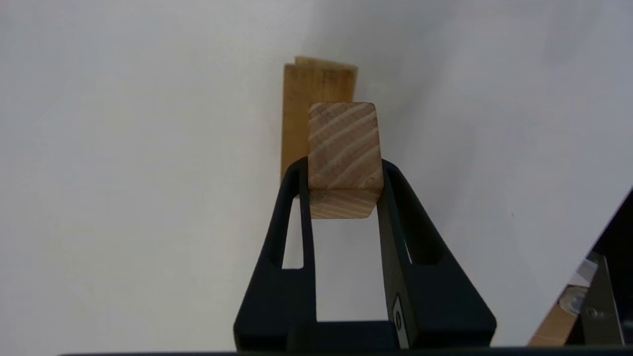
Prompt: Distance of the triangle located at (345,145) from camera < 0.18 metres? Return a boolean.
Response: true

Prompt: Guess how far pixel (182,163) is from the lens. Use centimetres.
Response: 18.8 centimetres

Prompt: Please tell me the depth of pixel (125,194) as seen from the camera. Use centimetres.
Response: 19.5 centimetres

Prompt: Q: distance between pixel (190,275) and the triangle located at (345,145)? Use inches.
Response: 6.6 inches

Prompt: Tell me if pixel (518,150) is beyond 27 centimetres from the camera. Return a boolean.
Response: false

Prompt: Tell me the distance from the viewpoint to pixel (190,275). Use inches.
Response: 8.7 inches

